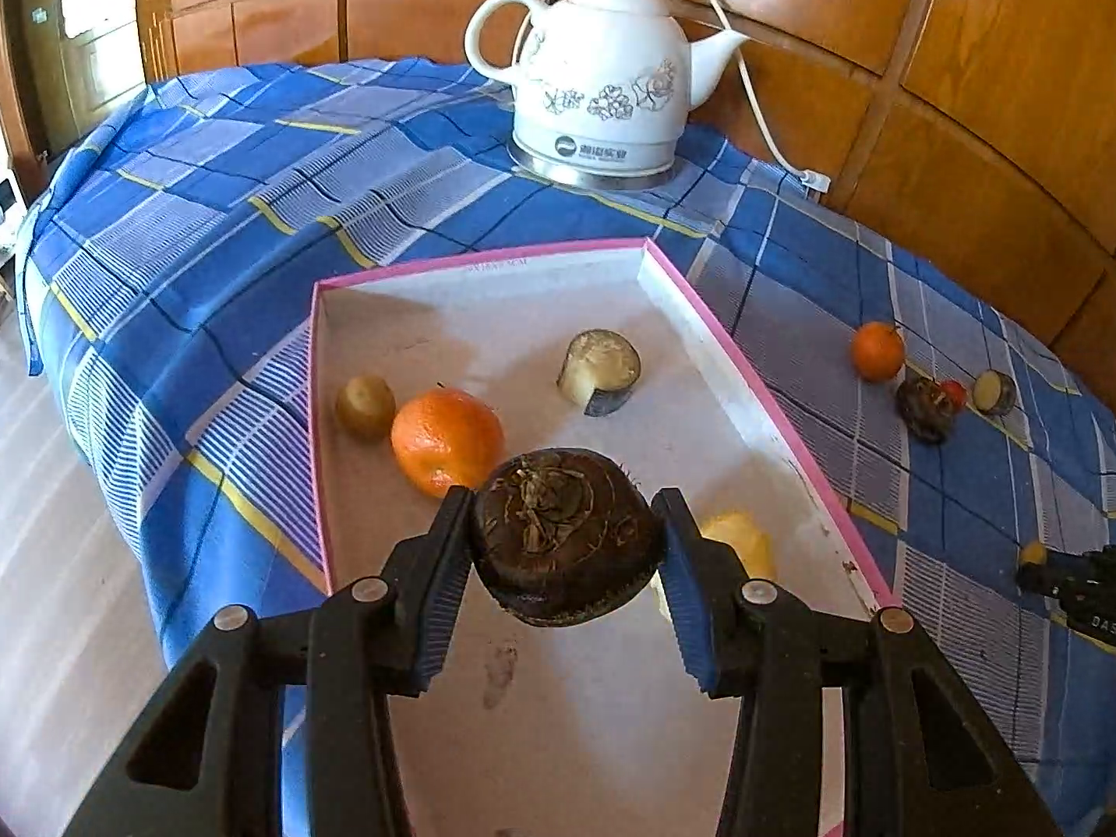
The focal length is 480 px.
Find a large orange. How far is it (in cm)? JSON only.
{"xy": [446, 436], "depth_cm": 16.1}
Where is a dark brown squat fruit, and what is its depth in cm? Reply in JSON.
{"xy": [567, 542], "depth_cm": 9.6}
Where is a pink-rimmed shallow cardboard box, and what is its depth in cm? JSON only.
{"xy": [546, 735], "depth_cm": 12.9}
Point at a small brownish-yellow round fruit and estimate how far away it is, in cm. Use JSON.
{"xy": [364, 400], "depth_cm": 18.2}
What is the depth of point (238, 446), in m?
0.173
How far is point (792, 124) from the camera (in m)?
0.431
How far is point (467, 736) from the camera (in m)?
0.125
